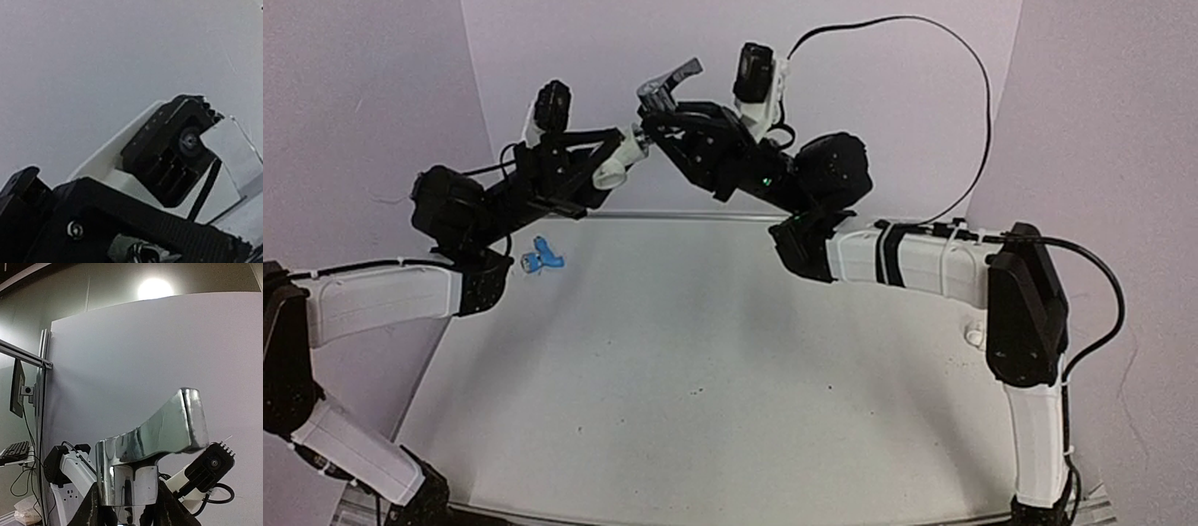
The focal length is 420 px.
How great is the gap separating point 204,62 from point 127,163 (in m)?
0.646

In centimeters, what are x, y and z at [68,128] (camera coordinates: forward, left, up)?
(76.9, 11.7, 0.7)

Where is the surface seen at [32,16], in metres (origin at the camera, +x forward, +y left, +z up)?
(0.767, 0.190, 0.220)

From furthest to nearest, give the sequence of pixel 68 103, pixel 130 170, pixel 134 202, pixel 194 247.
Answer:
pixel 68 103 > pixel 130 170 > pixel 134 202 > pixel 194 247

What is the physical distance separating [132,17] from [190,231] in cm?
72.5

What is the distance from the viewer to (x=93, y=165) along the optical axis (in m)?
0.209

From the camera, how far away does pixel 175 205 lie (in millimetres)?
203

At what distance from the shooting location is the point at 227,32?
822 millimetres

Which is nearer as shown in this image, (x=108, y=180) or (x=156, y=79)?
(x=108, y=180)

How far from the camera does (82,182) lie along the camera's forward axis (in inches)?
6.14

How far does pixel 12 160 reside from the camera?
75.2 cm

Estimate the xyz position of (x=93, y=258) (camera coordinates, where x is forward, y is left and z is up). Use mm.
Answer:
(142, 14, -44)

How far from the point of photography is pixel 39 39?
768mm

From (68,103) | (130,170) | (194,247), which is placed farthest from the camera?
(68,103)

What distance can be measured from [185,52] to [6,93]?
1.139ft

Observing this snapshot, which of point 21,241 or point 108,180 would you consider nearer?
point 21,241

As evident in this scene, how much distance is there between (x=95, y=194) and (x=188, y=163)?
0.221ft

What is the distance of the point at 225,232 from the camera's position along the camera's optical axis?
11.7cm

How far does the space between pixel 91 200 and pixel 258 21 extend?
2.573 ft

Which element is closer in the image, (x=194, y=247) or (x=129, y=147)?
(x=194, y=247)

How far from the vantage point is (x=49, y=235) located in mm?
145

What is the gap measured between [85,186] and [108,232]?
0.064 ft

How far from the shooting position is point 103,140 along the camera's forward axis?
2.551 ft
